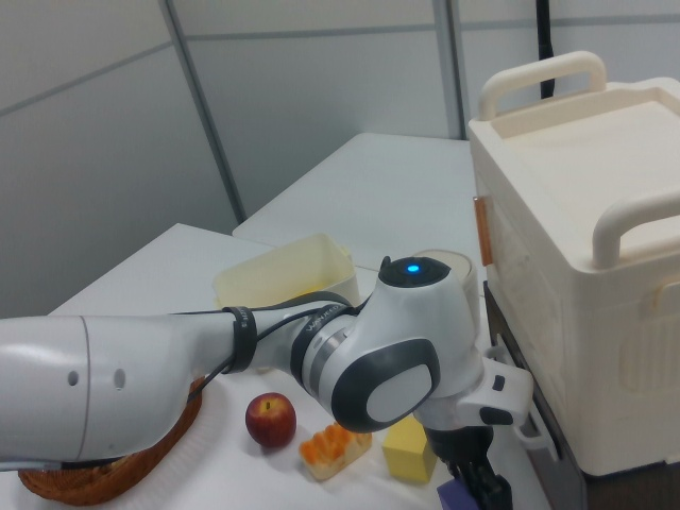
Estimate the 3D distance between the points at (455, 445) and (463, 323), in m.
0.152
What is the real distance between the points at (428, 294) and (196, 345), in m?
0.215
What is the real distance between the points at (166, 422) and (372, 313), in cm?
21.0
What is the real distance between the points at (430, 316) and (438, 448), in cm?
18.8
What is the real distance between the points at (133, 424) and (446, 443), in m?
0.352
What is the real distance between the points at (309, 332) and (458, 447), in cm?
20.8
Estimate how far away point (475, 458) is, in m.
0.696
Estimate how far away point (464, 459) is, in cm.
69.6
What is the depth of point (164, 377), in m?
0.484
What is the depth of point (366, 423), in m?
0.589
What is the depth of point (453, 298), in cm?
60.8
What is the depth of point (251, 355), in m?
0.648
